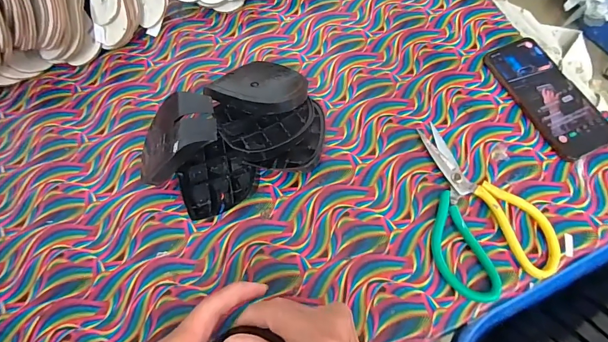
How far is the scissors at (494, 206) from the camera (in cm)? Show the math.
Edges: (418, 136), (561, 251)
Actual span across the view ≈ 19.7 cm
Apparent span = √((561 - 418)² + (251 - 136)²) = 184 px
Focal length ≈ 340 px
Distance = focal length × actual span / apparent span = 340 × 19.7 / 184 = 36.4 cm
